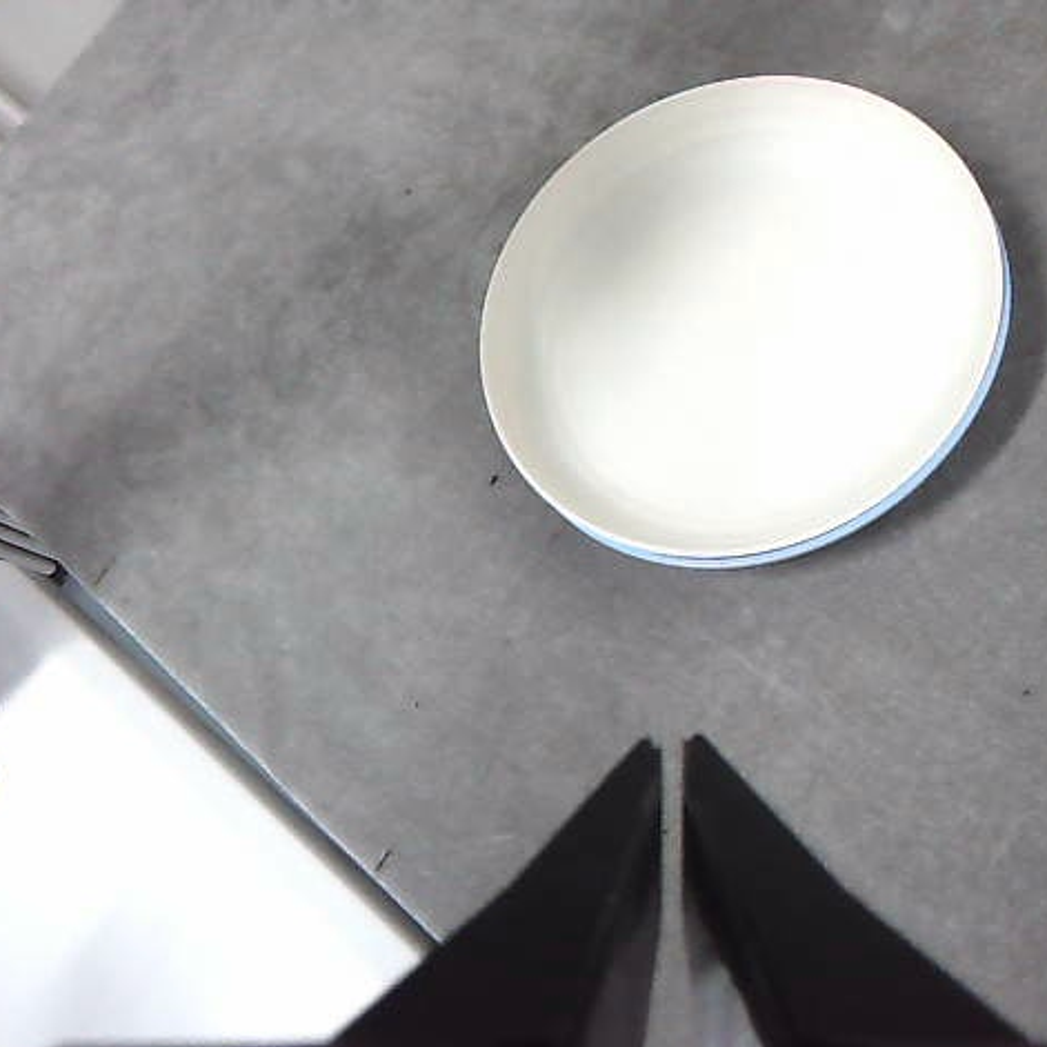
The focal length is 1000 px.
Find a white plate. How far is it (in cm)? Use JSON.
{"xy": [750, 312], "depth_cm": 40.7}
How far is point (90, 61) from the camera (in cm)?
66.1
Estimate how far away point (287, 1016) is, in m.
0.371
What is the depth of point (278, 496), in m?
0.468
